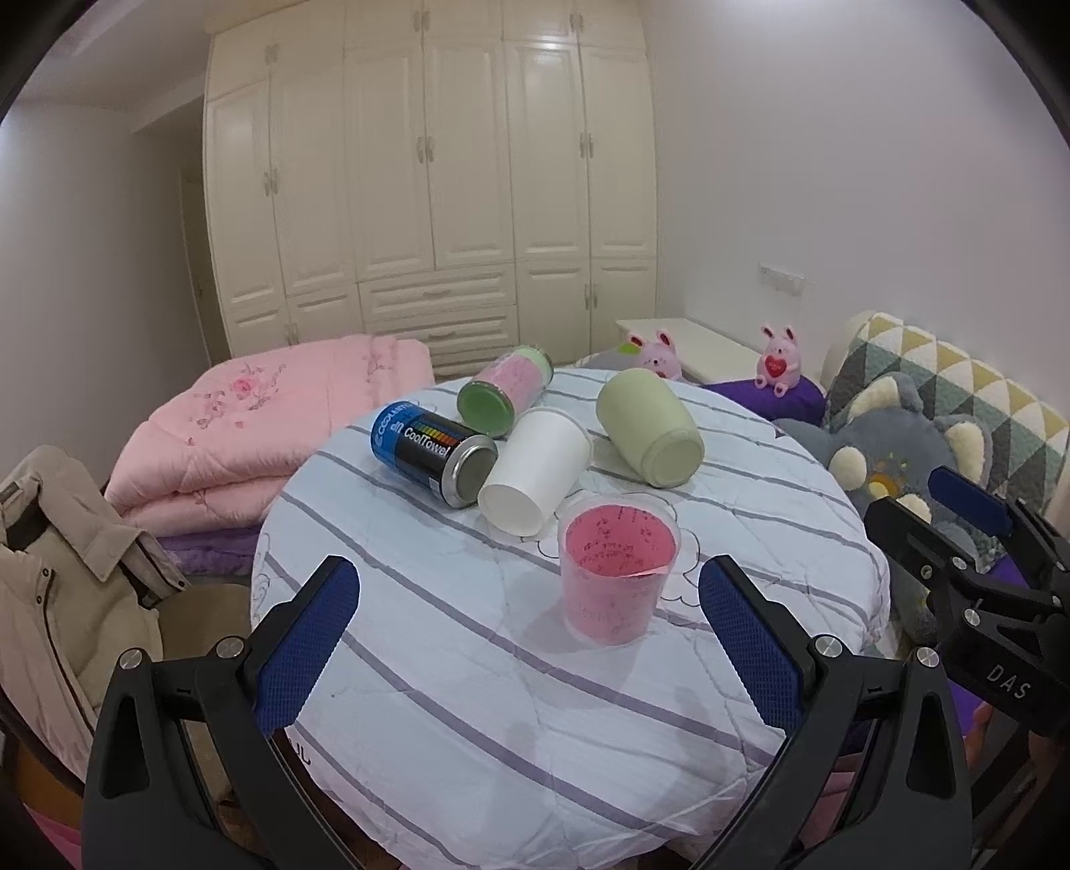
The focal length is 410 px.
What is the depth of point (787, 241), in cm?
109.3
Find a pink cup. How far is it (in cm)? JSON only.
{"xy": [618, 545], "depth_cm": 24.3}
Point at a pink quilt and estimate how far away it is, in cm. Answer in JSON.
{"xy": [213, 457], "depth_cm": 72.0}
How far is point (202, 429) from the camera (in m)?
0.78
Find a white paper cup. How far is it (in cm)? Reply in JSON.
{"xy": [544, 457], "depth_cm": 29.8}
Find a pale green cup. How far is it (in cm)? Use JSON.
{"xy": [644, 418], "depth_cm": 33.8}
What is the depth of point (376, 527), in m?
0.31
